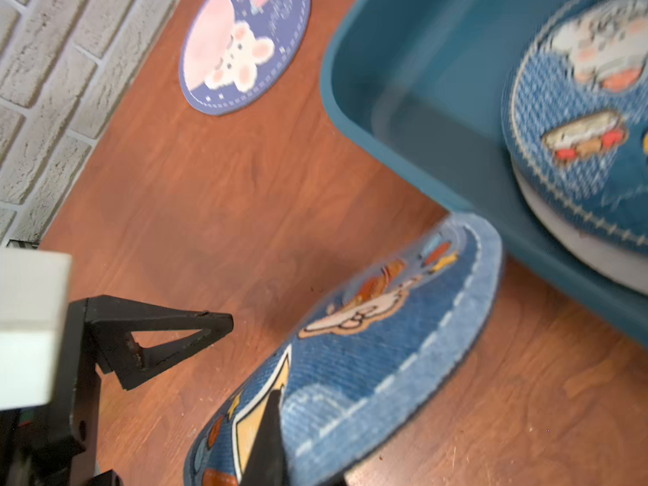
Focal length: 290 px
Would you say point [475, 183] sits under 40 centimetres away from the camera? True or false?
True.
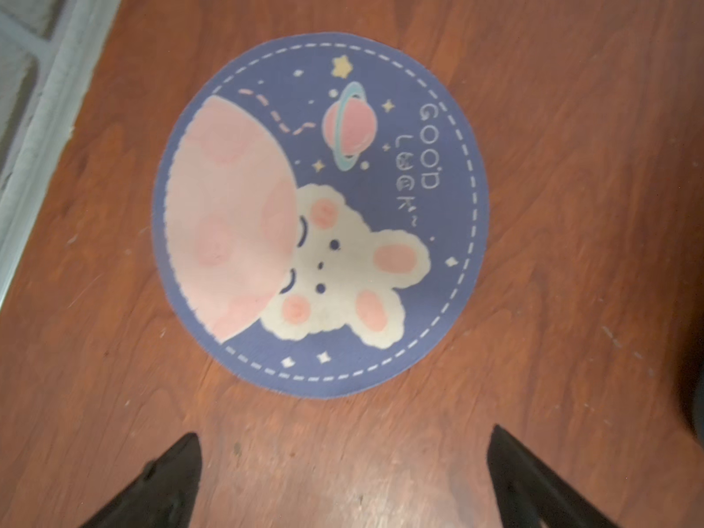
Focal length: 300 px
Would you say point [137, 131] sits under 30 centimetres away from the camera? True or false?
True.
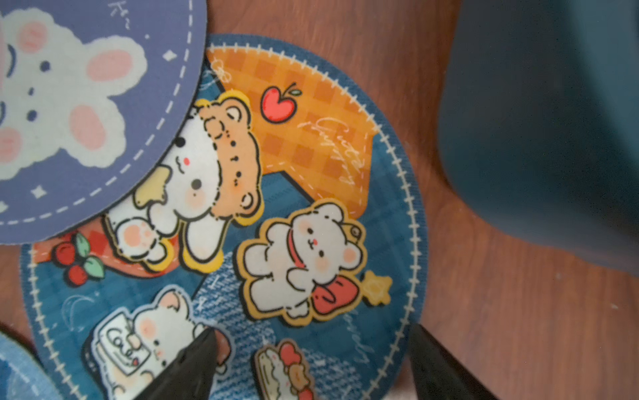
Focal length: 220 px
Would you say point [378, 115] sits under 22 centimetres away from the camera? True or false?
True.
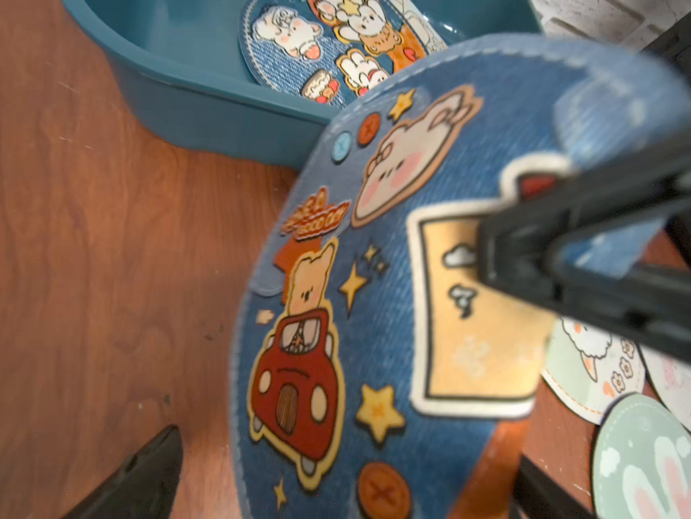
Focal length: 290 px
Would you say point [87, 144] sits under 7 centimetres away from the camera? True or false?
False.
